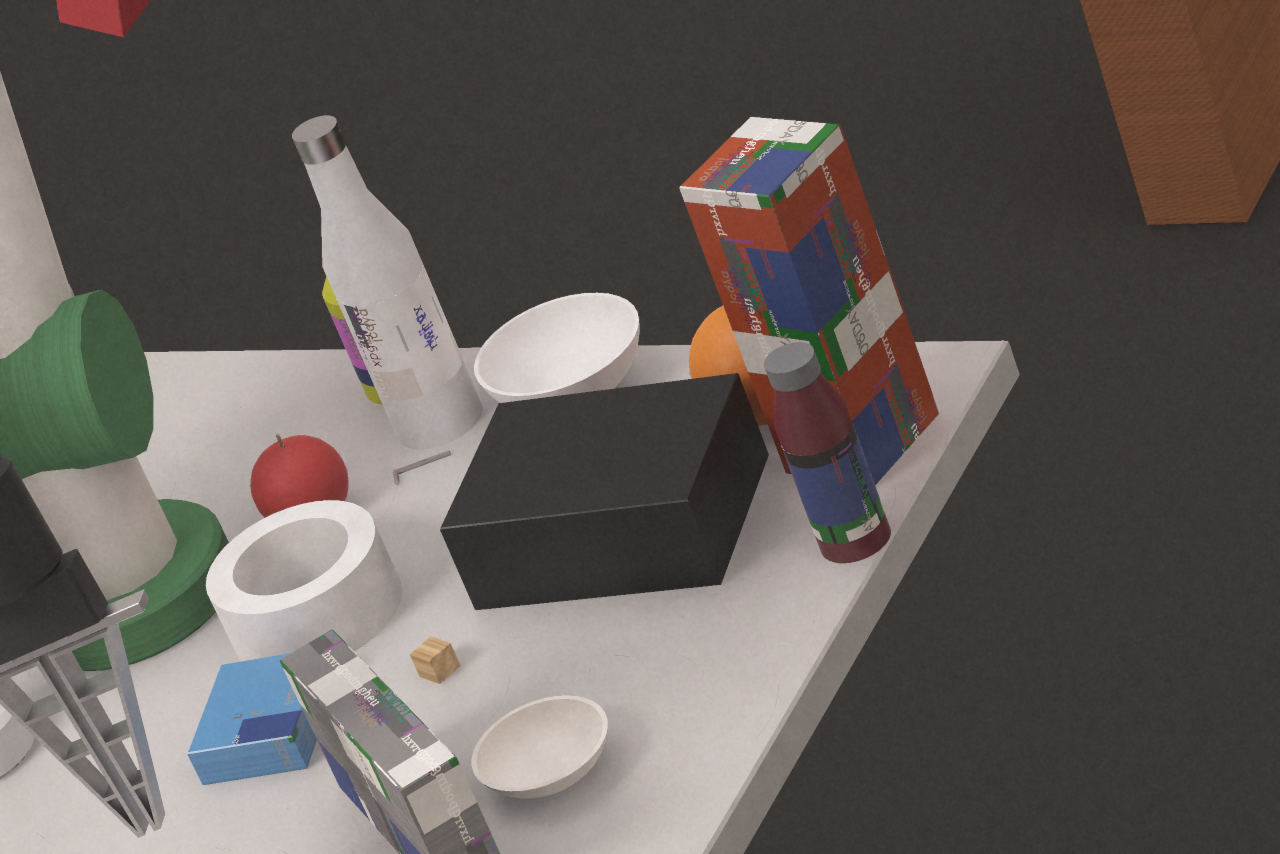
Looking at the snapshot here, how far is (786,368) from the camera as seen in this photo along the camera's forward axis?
2177 millimetres

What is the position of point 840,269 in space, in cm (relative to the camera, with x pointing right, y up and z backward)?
(11.8, 9.2, -224.2)

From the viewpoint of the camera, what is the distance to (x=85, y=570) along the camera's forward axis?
6.634 ft

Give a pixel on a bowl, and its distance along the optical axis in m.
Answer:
[541, 747], 2.180 m

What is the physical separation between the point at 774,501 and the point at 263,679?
32.6cm

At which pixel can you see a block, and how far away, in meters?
(435, 660), 2.265 meters

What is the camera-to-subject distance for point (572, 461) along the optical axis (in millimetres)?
2303

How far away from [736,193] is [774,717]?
30.3cm

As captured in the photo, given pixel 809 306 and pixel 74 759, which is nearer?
pixel 74 759

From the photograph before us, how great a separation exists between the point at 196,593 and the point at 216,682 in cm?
10.9

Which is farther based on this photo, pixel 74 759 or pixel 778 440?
pixel 778 440

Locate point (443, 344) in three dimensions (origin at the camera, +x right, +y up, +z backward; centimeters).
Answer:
(-12.7, 5.3, -247.0)

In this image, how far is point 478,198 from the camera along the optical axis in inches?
166.59

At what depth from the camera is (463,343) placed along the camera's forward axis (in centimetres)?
398.0

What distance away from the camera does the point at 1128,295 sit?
11.959 ft

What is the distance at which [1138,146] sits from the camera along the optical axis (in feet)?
12.058

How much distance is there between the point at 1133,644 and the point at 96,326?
1171 mm

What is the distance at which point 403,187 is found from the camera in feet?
14.144

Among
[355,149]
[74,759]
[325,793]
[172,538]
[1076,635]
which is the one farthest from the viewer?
[355,149]
